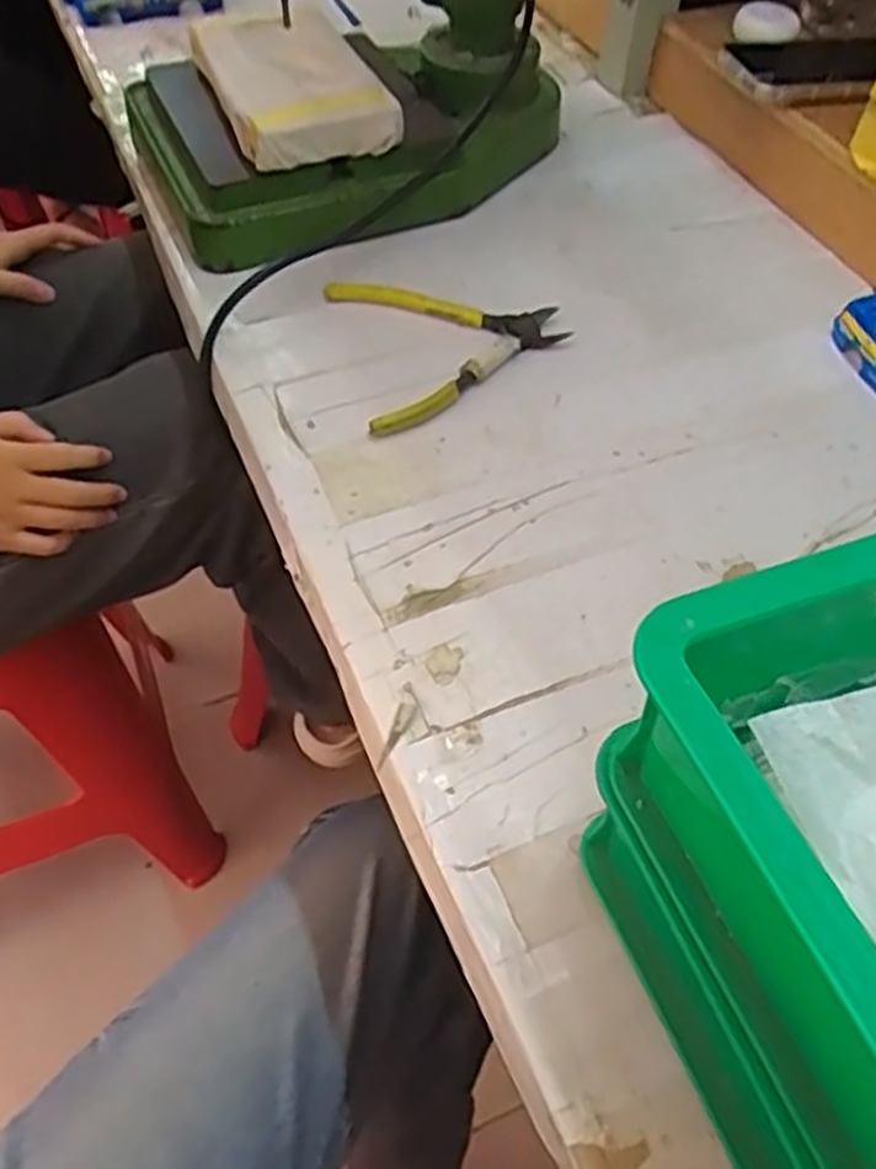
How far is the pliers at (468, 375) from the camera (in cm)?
55.8
